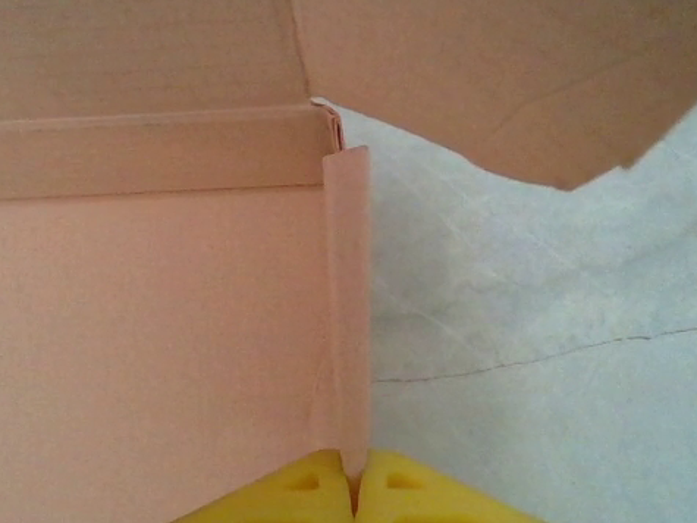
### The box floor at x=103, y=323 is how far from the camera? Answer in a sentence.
The depth at the box floor at x=103, y=323 is 122 millimeters.

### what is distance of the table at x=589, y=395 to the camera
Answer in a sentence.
Relative to the camera, the table at x=589, y=395 sits at a depth of 121 millimeters.

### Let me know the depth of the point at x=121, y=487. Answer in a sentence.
The point at x=121, y=487 has a depth from the camera of 122 millimeters.

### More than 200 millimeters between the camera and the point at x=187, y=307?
no

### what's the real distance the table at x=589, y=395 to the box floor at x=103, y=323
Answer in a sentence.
As the crow flies, the table at x=589, y=395 to the box floor at x=103, y=323 is 104 millimeters.

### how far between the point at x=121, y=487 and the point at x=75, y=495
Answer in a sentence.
The straight-line distance between the point at x=121, y=487 and the point at x=75, y=495 is 10 millimeters.

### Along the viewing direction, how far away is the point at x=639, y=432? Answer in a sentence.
The point at x=639, y=432 sits 121 millimeters from the camera.

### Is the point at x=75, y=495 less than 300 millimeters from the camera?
yes

